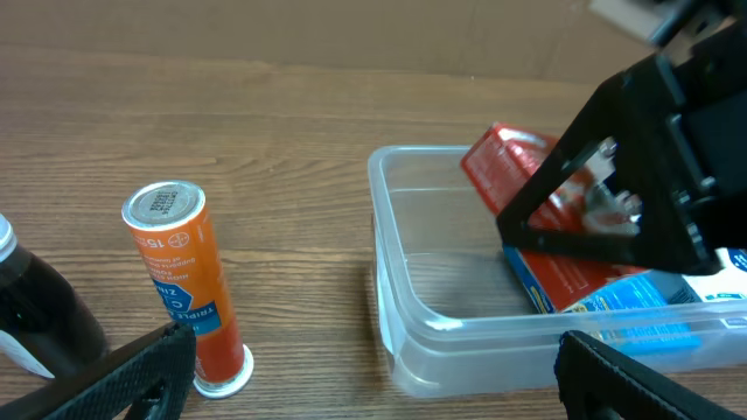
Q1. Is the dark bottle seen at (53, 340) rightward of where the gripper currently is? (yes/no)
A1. No.

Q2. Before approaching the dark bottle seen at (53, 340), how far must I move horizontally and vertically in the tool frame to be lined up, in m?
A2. Left 0.15 meters / down 0.06 meters.

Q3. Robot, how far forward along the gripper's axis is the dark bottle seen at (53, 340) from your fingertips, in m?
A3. 0.06 meters.

